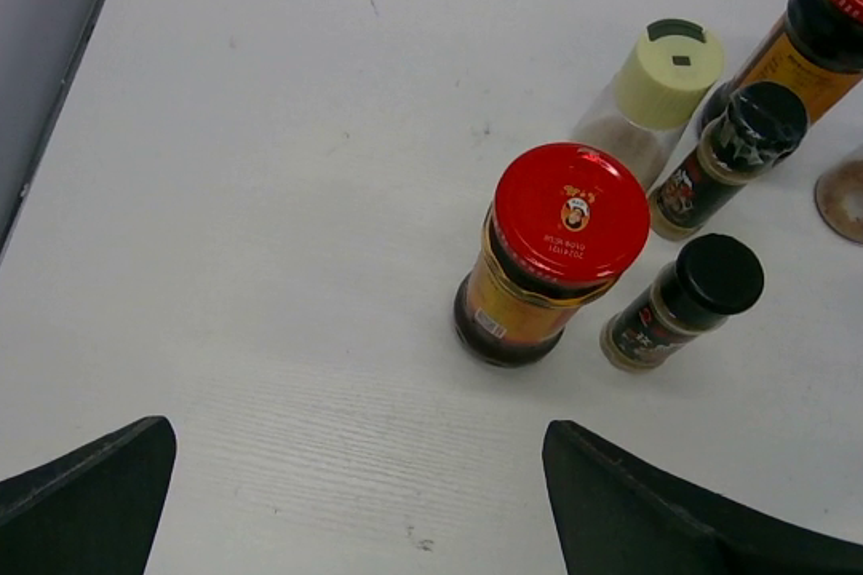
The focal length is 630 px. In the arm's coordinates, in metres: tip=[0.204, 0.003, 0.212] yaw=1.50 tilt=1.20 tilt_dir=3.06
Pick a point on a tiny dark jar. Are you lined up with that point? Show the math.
Tiny dark jar: at (713, 281)
Going straight down, the gripper lands at: (357, 507)
Gap right in the picture ≈ 0.159 m
Gap up in the picture ≈ 0.092 m
Picture right, in the arm's axes = (cos(yaw), sin(yaw)) = (cos(1.50), sin(1.50)) = (0.071, 0.997)
Picture up, in the arm's axes = (-sin(yaw), cos(yaw)) = (-0.997, 0.071)
Move = gap right · picture right + gap up · picture up = 0.159 · (0.071, 0.997) + 0.092 · (-0.997, 0.071) = (-0.080, 0.165) m
Goal = tip + move = (0.204, 0.003) + (-0.080, 0.165) = (0.124, 0.168) m
Distance to move = √((-0.080)² + 0.165²) = 0.183 m
Lined up (within 0.02 m)? 0.183 ≥ 0.02, so no
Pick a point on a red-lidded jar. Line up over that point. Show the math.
Red-lidded jar: at (568, 222)
Going straight down, the gripper lands at: (357, 507)
Gap right in the picture ≈ 0.083 m
Gap up in the picture ≈ 0.101 m
Picture right, in the arm's axes = (cos(yaw), sin(yaw)) = (cos(1.50), sin(1.50)) = (0.071, 0.997)
Picture up, in the arm's axes = (-sin(yaw), cos(yaw)) = (-0.997, 0.071)
Move = gap right · picture right + gap up · picture up = 0.083 · (0.071, 0.997) + 0.101 · (-0.997, 0.071) = (-0.095, 0.090) m
Goal = tip + move = (0.204, 0.003) + (-0.095, 0.090) = (0.109, 0.093) m
Distance to move = √((-0.095)² + 0.090²) = 0.131 m
Lined up before the move (within 0.02 m)? 0.131 ≥ 0.02, so no
